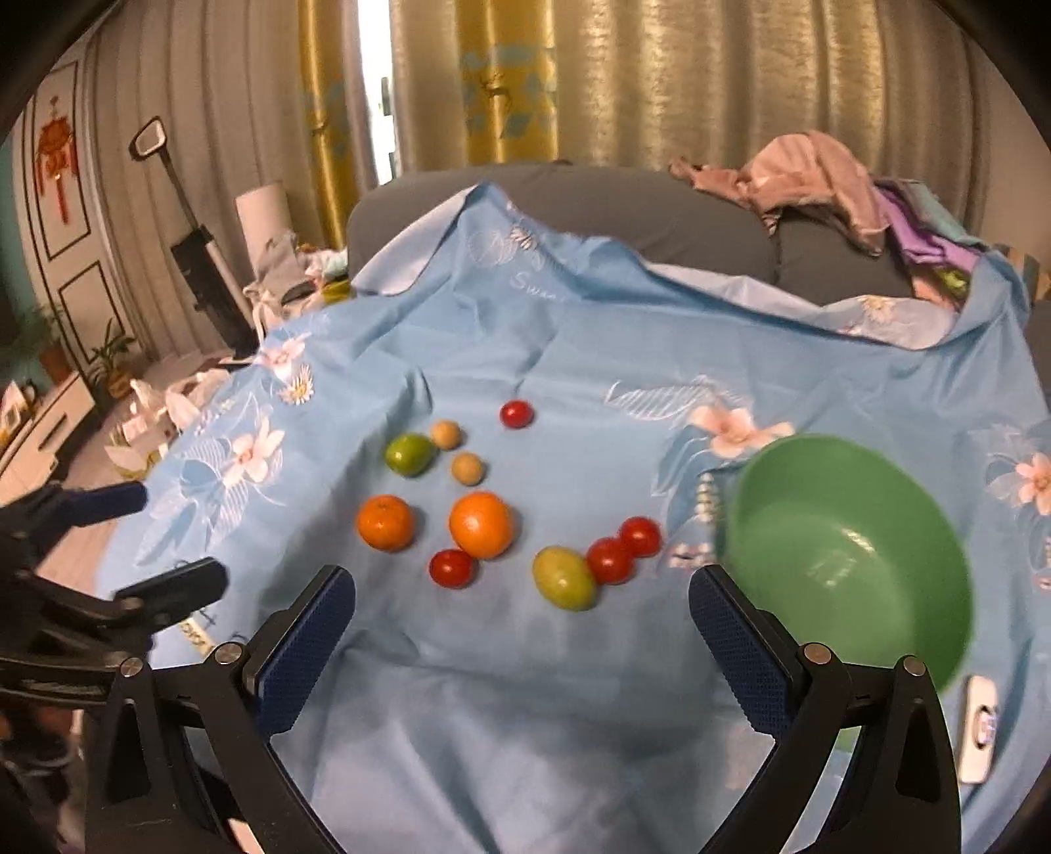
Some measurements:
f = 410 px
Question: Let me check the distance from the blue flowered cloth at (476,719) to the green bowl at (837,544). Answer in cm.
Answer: 28.7 centimeters

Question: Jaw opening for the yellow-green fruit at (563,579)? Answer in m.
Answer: 0.033 meters

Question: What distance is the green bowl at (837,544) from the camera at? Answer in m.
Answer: 0.242 meters

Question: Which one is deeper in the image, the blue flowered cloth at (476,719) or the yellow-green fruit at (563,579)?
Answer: The yellow-green fruit

